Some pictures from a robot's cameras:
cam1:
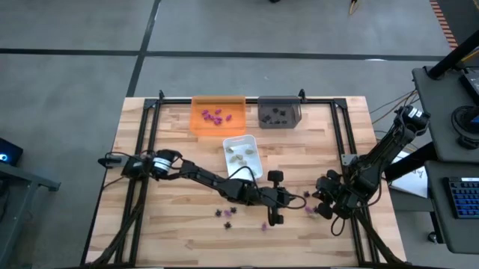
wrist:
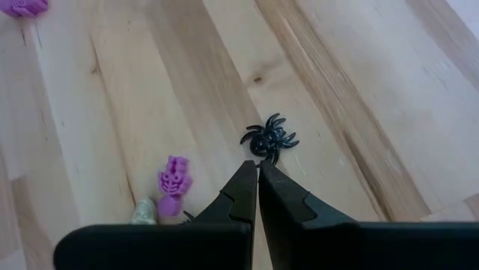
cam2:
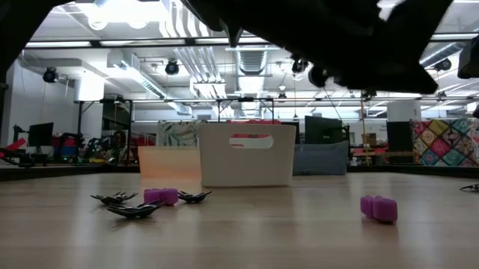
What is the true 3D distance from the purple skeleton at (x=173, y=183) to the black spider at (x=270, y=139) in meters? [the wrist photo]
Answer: Roughly 0.061m.
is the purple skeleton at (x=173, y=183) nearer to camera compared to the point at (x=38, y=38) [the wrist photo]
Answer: Yes.
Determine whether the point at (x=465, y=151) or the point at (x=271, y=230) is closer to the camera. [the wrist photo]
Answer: The point at (x=271, y=230).
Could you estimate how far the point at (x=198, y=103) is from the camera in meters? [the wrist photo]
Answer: Roughly 0.157m.
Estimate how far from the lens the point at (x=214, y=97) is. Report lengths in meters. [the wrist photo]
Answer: Roughly 0.156m.
